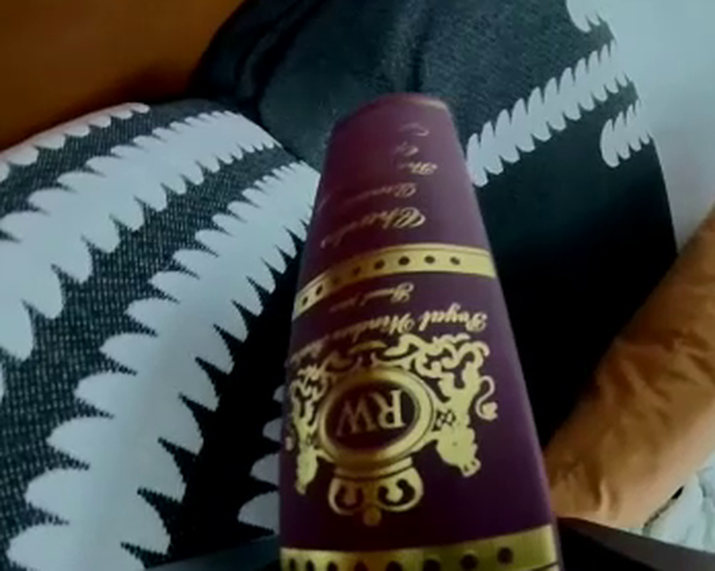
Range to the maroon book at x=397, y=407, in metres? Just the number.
0.079
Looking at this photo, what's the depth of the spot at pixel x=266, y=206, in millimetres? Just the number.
211
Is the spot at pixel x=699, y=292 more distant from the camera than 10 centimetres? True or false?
true
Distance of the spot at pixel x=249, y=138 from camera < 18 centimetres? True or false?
false
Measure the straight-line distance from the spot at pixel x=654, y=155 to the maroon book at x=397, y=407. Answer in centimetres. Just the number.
40.9
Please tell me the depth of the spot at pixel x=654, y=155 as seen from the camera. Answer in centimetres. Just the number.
25.5
